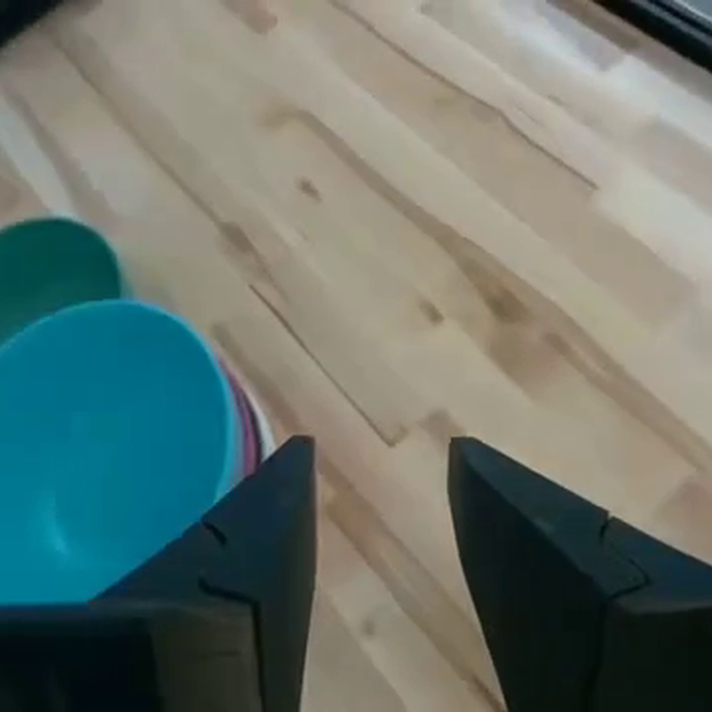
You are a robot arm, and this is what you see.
The left/right displacement of the turquoise bowl at (44, 267) relative to the tool tip is 22.6 cm left.
Counting only the direction the gripper points, the turquoise bowl at (44, 267) is ahead of the jaw tips by 36.7 cm.
From the fingertips, the distance to the blue bowl at (88, 453) comes to 25.9 cm.
